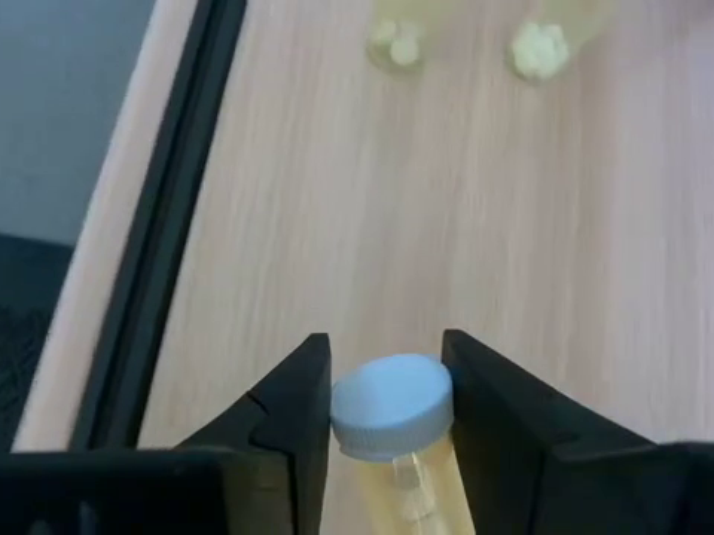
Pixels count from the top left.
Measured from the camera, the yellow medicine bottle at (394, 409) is 9.1 centimetres away.
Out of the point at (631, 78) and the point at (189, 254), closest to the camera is the point at (189, 254).
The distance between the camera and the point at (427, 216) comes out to 16.6 centimetres.
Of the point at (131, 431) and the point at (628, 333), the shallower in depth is the point at (131, 431).
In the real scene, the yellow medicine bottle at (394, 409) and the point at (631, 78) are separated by 17.1 centimetres, point to point.
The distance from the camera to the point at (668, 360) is 16.6 centimetres.
